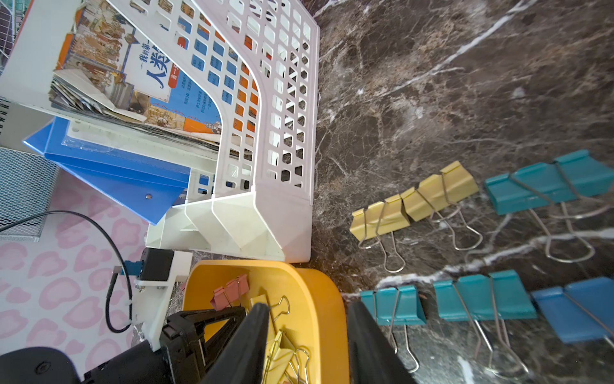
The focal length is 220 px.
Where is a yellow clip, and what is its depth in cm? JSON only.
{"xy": [395, 220], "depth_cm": 18.8}
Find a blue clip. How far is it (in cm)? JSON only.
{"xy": [531, 175], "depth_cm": 14.2}
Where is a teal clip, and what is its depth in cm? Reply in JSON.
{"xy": [515, 307], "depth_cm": 13.0}
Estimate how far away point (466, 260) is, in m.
0.165
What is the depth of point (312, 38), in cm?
30.8
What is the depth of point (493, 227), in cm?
15.8
